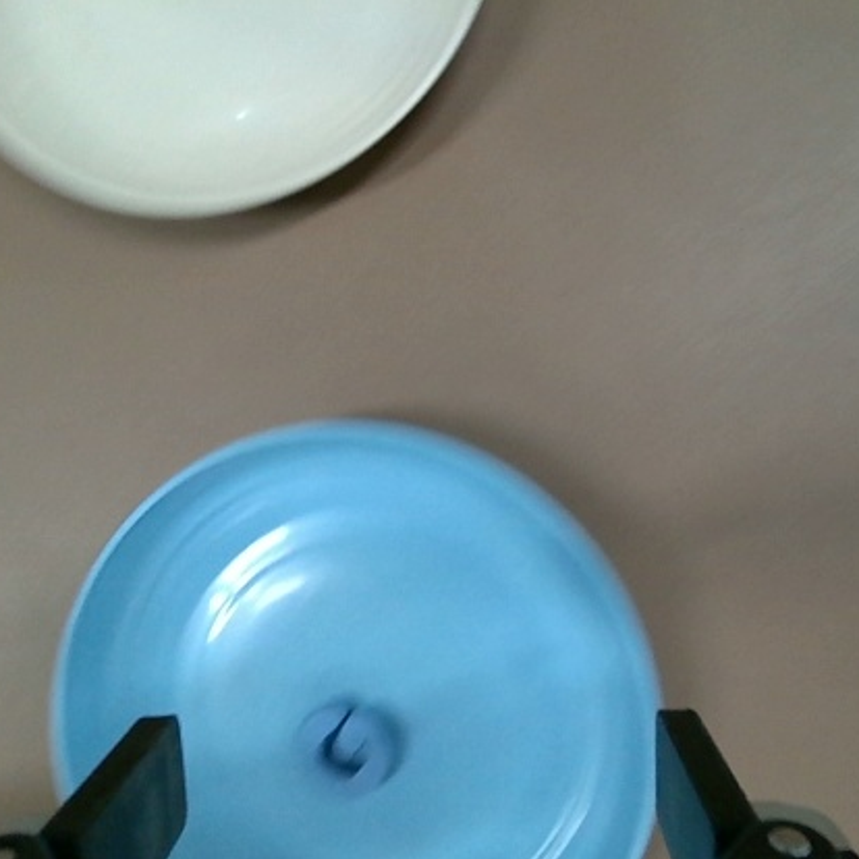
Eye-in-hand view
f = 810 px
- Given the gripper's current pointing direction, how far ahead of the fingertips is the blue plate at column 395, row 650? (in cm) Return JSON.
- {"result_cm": 11.2}
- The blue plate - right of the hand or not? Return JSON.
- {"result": false}
